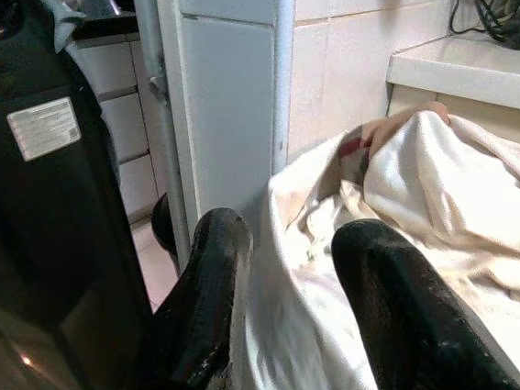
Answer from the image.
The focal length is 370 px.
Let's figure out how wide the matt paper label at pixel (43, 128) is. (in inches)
~2.5 in

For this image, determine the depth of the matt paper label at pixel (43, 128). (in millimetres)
~371 mm

